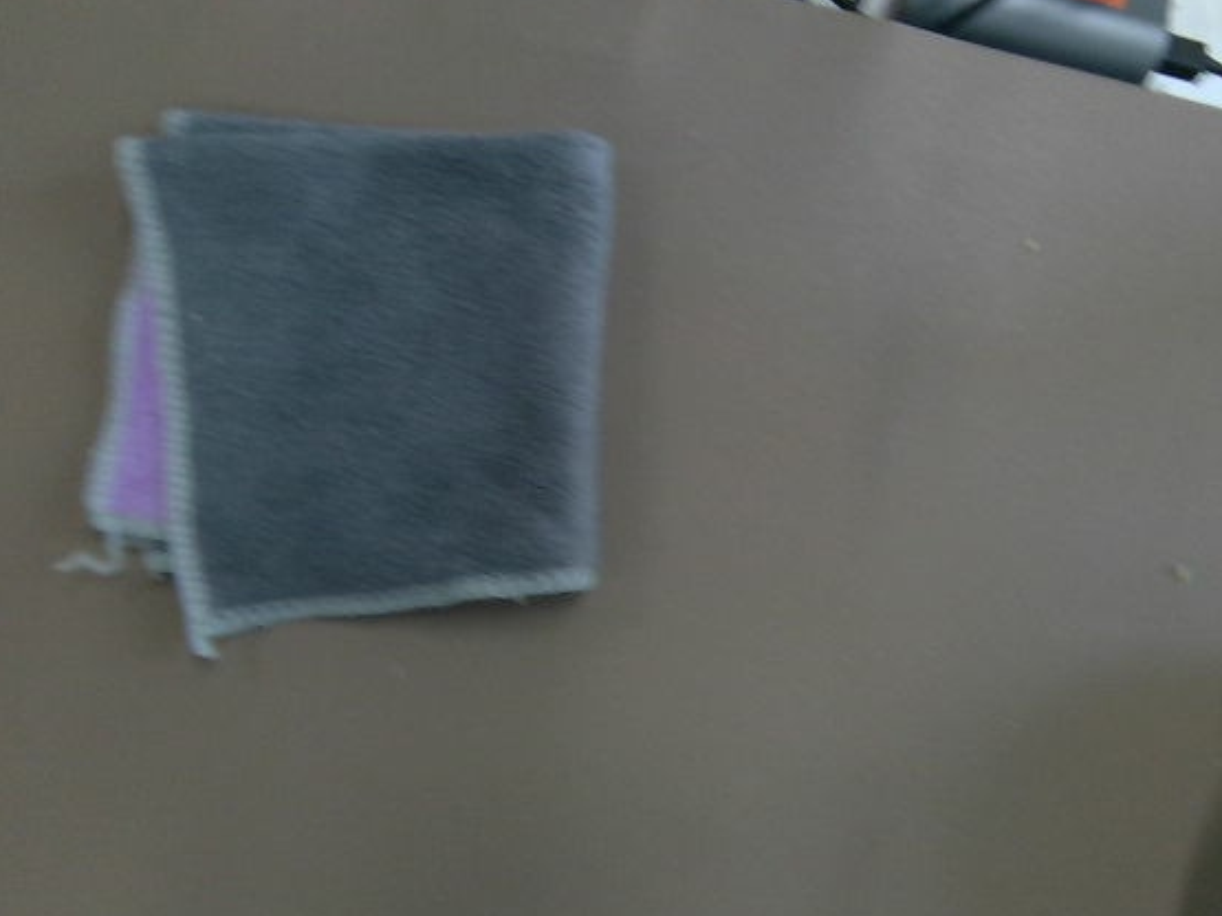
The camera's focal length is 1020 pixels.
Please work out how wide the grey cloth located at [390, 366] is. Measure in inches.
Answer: roughly 5.1 in
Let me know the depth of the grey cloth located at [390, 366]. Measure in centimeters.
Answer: roughly 26.8 cm
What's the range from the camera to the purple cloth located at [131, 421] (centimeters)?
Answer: roughly 26.8 cm
